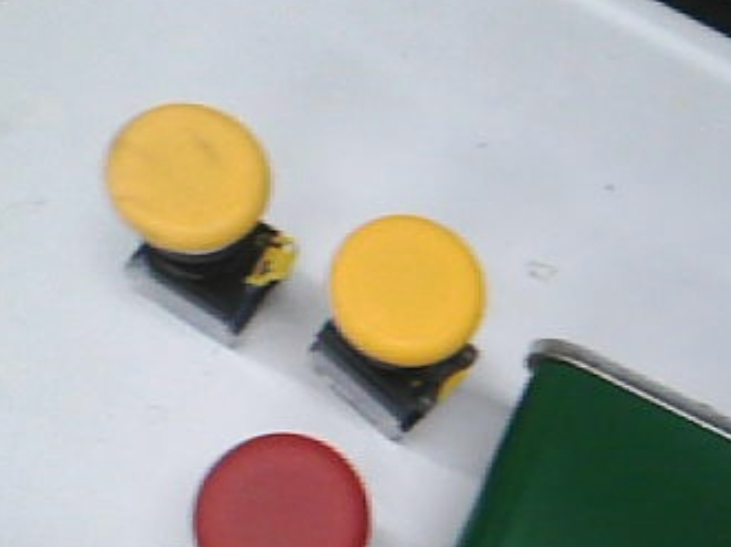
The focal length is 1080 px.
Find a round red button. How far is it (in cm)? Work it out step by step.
Pixel: (284, 510)
Opposite edges: (196, 520), (368, 520)
Apparent size = 368 - 196 = 172 px
Real size ≈ 3.7 cm
Depth = focal length × real size / apparent size = 1080 × 3.7 / 172 = 23.2 cm
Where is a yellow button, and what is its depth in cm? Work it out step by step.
Pixel: (184, 171)
Opposite edges: (132, 120), (245, 232)
Apparent size = √((245 - 132)² + (232 - 120)²) = 159 px
Real size ≈ 3.8 cm
Depth = focal length × real size / apparent size = 1080 × 3.8 / 159 = 25.8 cm
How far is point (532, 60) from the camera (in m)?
0.372
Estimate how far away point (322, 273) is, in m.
0.335
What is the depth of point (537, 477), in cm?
25.9
